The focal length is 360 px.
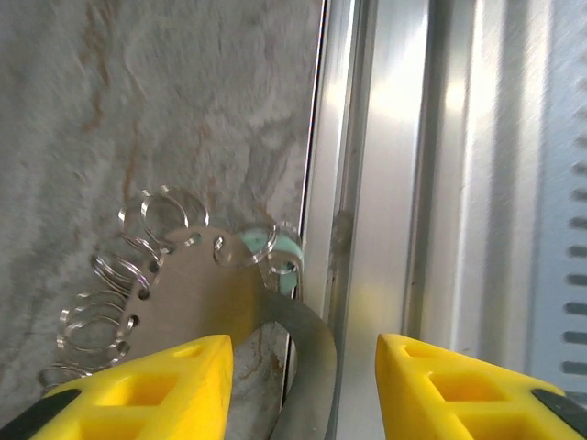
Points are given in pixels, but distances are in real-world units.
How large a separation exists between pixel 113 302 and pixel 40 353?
3.2 centimetres

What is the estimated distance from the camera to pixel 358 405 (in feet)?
0.429

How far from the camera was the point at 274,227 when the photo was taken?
0.134 m

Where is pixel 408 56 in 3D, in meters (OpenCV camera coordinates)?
(0.044, -0.065, 0.141)

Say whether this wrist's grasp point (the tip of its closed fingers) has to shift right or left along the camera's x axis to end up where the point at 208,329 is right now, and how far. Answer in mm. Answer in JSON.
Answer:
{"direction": "left", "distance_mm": 33}

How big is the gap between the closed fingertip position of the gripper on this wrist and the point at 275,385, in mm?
47

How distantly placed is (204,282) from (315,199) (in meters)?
0.051

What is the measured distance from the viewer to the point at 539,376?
134mm

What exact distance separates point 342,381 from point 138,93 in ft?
0.433

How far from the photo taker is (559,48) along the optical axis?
0.143 m

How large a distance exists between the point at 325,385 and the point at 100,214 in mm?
101

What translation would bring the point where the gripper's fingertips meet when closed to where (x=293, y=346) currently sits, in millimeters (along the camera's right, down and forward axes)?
(-3, 11, 38)

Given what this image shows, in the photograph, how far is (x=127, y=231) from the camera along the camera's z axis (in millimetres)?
132

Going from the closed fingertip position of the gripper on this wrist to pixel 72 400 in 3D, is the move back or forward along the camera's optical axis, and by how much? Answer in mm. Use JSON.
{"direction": "back", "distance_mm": 31}

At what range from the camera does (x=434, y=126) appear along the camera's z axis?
0.458ft

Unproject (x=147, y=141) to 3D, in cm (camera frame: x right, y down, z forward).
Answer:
(-5.7, -3.0, 13.5)

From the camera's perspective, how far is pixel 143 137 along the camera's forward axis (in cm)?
13.5

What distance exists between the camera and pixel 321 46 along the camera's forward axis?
13.9cm

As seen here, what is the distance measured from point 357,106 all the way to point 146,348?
0.119m

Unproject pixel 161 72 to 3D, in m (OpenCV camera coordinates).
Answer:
(-0.052, -0.056, 0.136)

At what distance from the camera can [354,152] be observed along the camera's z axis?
138 mm

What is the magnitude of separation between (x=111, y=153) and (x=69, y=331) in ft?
0.220
